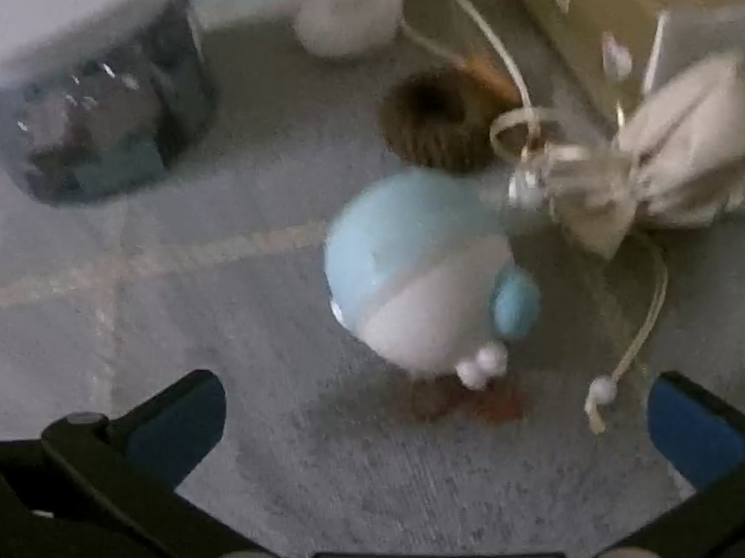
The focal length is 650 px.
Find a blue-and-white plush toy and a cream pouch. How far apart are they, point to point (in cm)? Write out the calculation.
Blue-and-white plush toy: pixel (429, 284), depth ≈ 14.4 cm
Cream pouch: pixel (699, 153), depth ≈ 16.0 cm
Gap across the image ≈ 7.7 cm
Depth gap = 16.0 - 14.4 = 1.6 cm
Straight-line distance = √(gap across the image² + depth gap²) = √(7.7² + 1.6²) = 7.9 cm
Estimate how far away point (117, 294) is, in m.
0.19
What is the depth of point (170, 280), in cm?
19.0
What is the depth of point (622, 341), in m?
0.18
